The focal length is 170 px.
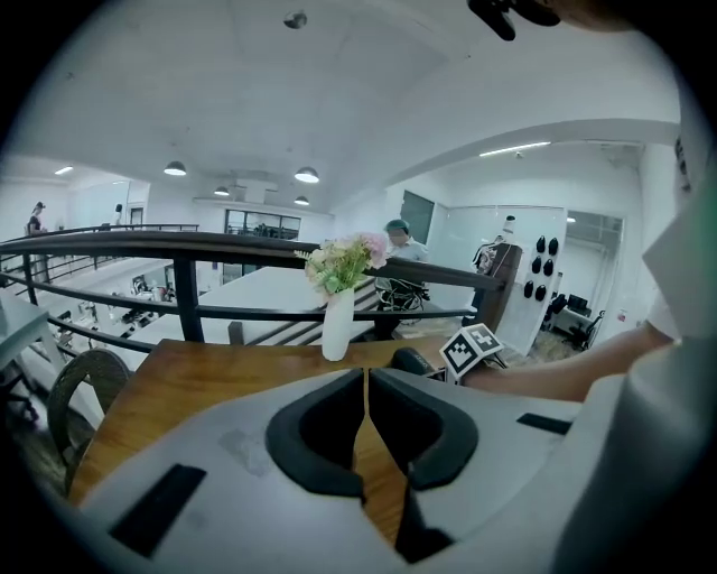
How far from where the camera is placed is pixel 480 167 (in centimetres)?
259.9

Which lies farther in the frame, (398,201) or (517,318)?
(398,201)

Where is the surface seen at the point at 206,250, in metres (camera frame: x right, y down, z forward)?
(-0.419, -0.098, 0.358)

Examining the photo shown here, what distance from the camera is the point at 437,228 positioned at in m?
3.571

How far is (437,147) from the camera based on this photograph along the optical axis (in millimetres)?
1410

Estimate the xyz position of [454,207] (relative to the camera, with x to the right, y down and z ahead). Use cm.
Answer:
(208.1, -179.3, 336.8)

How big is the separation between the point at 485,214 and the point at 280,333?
397.5 centimetres

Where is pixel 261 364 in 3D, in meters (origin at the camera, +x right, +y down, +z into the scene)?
(-0.246, 0.191, 0.358)

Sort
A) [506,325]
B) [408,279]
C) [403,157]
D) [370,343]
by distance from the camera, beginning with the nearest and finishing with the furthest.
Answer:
[370,343]
[408,279]
[403,157]
[506,325]

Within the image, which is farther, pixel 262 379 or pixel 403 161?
pixel 403 161

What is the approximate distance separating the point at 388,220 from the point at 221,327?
3157 mm

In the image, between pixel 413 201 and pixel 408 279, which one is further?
pixel 413 201

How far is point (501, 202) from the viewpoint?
93.58 inches

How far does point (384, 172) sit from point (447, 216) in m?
2.004

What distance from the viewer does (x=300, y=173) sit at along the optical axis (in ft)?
9.525

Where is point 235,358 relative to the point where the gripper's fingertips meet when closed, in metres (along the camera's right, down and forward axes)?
(-0.327, 0.126, 0.242)

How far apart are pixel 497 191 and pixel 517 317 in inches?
89.81

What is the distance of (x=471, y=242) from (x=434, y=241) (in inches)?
32.69

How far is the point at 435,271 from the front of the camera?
664mm

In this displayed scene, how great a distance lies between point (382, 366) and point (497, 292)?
3.491 ft

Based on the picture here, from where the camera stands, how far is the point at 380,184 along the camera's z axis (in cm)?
269.6

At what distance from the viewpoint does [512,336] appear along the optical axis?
85.32 inches

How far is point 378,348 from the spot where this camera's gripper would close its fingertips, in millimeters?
447

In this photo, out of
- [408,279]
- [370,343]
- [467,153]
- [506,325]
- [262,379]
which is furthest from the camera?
[506,325]

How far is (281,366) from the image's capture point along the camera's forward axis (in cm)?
37.4

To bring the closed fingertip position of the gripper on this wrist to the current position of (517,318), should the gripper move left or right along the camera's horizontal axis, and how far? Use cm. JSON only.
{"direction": "right", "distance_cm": 246.4}

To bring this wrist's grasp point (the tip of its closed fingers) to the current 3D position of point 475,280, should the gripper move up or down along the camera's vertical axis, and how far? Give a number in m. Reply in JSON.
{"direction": "up", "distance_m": 0.086}
